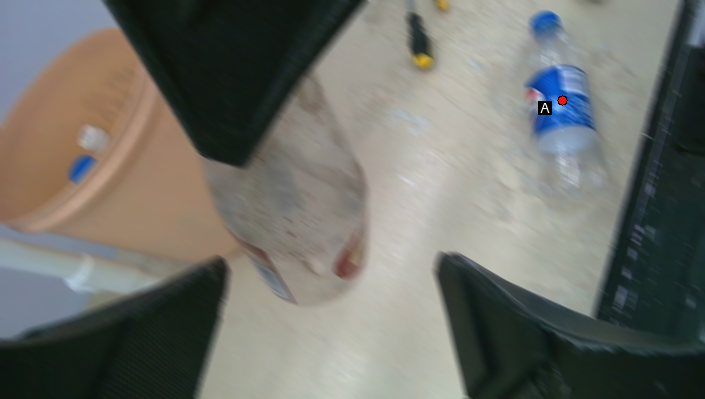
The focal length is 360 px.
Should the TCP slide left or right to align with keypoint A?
Right

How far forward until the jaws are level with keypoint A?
23.5 centimeters

